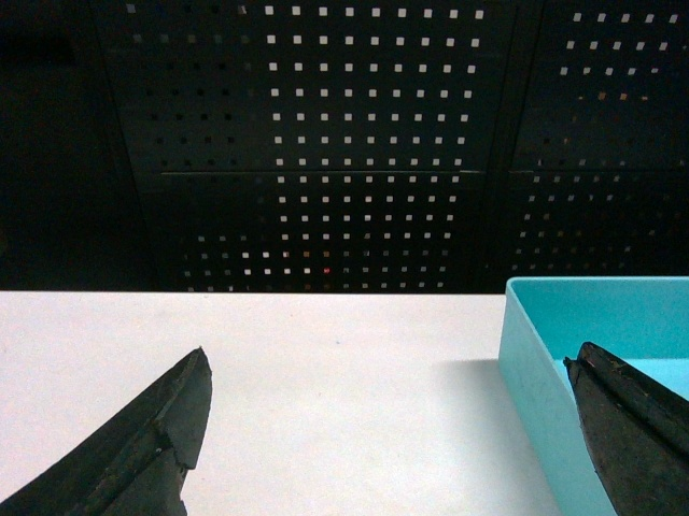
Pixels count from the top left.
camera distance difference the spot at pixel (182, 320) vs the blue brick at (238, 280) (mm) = Not in this picture.
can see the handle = No.
